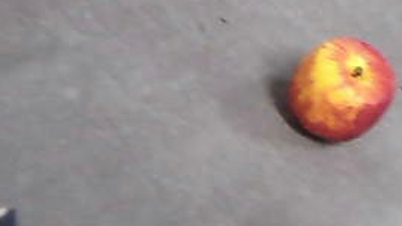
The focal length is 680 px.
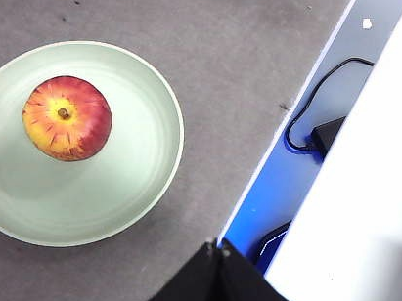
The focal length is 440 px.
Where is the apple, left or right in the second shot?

Left

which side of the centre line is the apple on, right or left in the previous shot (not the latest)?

Right

